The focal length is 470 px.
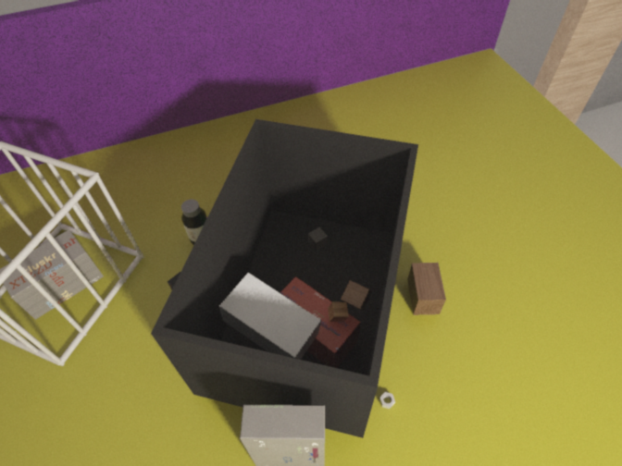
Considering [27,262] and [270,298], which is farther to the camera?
[27,262]

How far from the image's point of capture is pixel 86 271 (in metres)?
0.802

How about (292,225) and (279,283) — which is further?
(292,225)

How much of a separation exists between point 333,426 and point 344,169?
397 mm

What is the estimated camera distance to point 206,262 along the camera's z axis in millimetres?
632

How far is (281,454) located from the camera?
1.856 ft

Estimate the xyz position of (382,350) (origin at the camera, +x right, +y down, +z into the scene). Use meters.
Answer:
(0.079, 0.130, 0.514)

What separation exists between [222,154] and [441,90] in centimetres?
55.4

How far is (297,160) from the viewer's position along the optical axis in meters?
0.786

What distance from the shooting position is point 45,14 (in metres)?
0.798

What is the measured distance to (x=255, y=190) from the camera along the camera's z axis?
789mm

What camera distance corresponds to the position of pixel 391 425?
676 millimetres

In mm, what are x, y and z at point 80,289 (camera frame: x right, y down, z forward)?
(-401, 99, 819)

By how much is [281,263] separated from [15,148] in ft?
1.503

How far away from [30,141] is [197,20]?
42.4 cm

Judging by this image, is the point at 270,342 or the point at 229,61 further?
the point at 229,61

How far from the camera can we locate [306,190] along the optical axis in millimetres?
843
